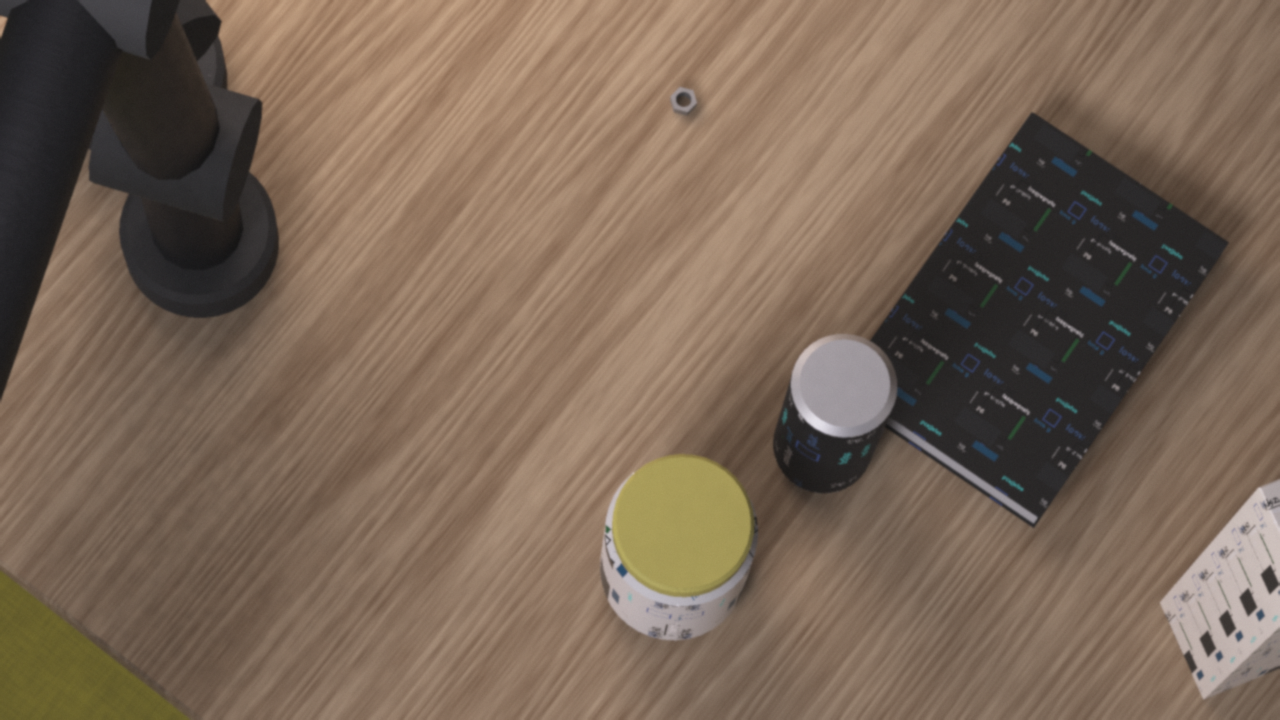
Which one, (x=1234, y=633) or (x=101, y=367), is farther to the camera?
(x=101, y=367)

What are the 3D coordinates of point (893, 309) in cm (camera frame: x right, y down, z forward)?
(13.4, -2.7, 204.6)

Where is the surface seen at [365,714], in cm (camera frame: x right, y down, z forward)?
(-14.2, 18.4, 200.3)

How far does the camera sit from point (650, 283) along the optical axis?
2.069 metres

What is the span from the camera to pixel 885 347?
2.040m

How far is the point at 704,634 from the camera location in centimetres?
202.1

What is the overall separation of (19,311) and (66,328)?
1.661 ft

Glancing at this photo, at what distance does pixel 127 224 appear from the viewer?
6.659 feet

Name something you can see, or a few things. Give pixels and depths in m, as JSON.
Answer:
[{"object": "nut", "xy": [683, 93], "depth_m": 2.093}, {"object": "jar", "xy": [678, 547], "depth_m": 1.913}]

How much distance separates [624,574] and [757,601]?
0.123 meters

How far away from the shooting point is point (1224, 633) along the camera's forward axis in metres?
1.930

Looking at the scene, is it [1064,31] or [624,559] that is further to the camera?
[1064,31]

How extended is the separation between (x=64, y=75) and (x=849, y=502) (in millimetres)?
632

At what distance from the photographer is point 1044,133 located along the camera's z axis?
2.074 metres

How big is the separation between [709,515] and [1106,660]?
0.250 m

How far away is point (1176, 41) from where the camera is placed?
2116mm

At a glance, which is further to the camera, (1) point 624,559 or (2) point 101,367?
(2) point 101,367

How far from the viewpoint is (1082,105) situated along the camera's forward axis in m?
2.104
